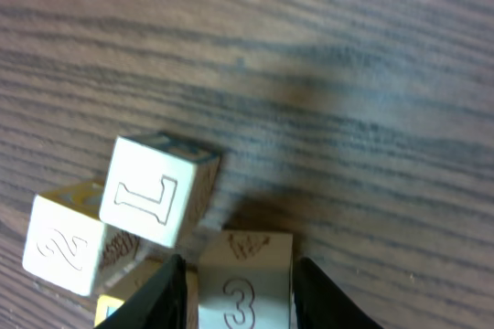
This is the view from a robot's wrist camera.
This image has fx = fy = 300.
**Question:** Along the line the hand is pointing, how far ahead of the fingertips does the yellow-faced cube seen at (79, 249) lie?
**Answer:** ~1.0 centimeters

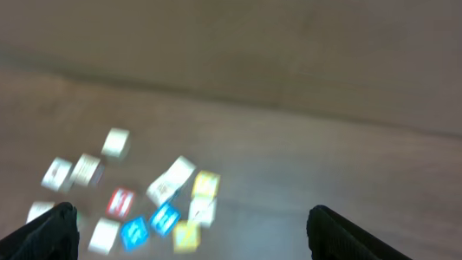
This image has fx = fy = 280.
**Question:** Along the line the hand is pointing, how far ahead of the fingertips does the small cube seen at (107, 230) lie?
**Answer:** ~19.8 centimeters

